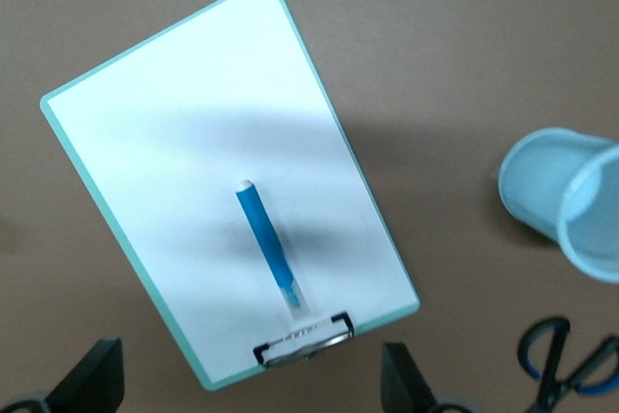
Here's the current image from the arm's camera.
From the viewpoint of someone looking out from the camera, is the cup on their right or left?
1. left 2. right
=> 2. right
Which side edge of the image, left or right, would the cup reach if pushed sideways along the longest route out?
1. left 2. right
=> 1. left
